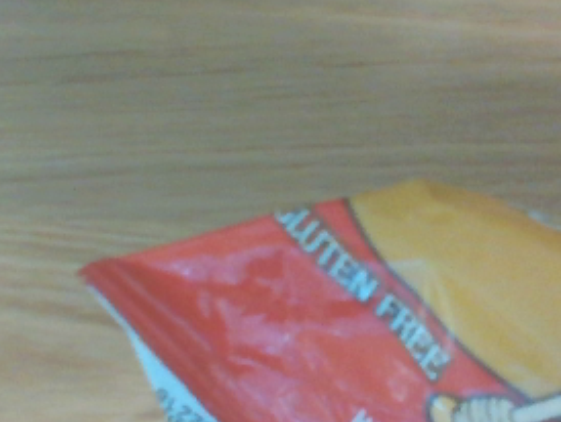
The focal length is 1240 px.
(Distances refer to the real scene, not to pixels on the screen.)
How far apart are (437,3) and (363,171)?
0.047 meters

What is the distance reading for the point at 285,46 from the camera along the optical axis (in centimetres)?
31.2

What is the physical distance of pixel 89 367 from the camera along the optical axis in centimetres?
29.2

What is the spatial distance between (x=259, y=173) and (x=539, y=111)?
0.225 feet

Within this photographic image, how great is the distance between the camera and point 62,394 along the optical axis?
0.291 metres

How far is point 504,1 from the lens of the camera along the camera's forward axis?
31.3 cm

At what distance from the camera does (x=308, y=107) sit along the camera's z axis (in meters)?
0.307

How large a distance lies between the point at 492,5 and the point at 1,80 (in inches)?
4.87

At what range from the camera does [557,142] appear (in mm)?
303

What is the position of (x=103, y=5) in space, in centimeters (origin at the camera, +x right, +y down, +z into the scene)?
(-4.5, -5.3, 31.6)

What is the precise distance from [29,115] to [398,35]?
9.4 cm

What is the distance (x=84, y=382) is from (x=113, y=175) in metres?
0.052

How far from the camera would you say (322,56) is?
31.1cm

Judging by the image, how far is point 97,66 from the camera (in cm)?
31.2

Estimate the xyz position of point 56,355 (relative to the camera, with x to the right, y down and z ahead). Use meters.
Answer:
(-0.054, 0.035, 0.293)

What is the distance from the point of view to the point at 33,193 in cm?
30.4

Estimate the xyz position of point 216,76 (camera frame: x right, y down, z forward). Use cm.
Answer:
(-1.6, -3.3, 31.0)
